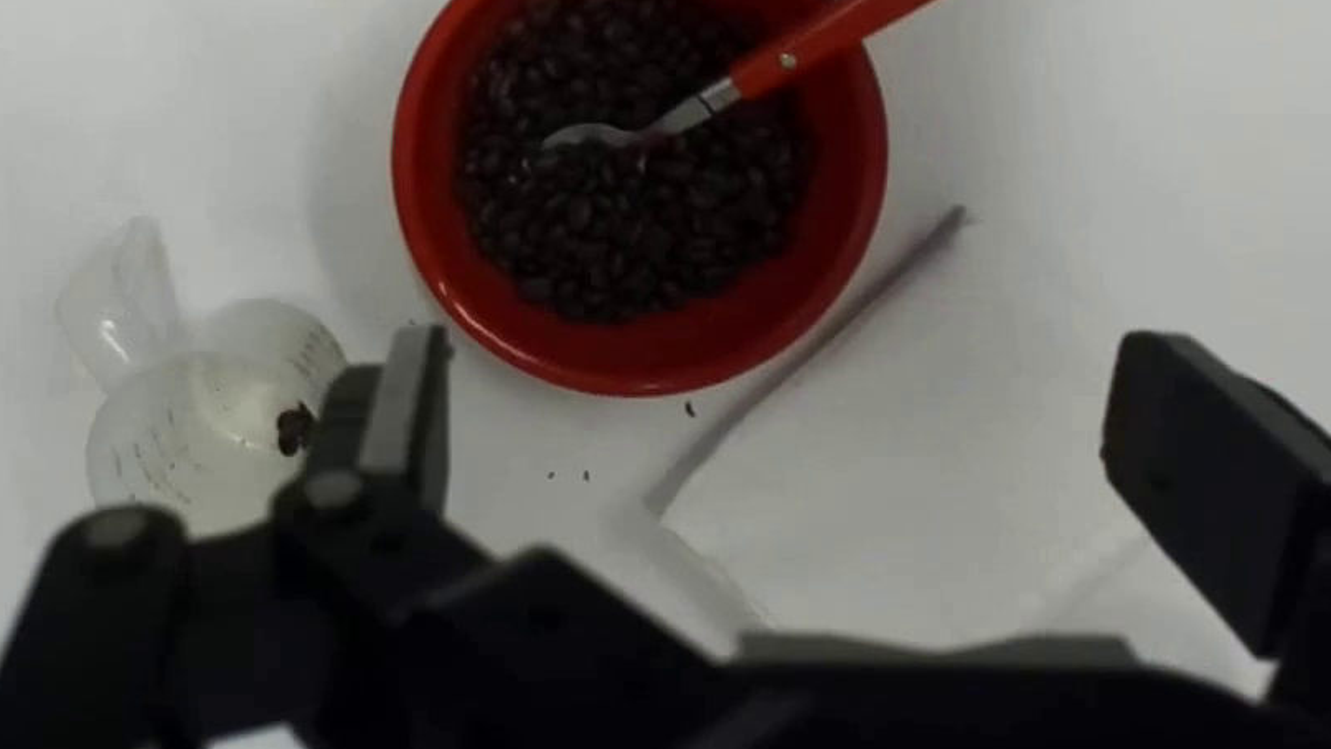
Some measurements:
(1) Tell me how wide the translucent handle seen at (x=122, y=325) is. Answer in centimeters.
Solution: 5.0 centimeters
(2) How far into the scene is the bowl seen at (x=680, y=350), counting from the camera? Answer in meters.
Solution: 0.426 meters
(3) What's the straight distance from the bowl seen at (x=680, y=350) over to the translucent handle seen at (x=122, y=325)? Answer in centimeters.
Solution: 21.9 centimeters
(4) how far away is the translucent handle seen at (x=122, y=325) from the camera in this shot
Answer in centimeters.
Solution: 47.5 centimeters
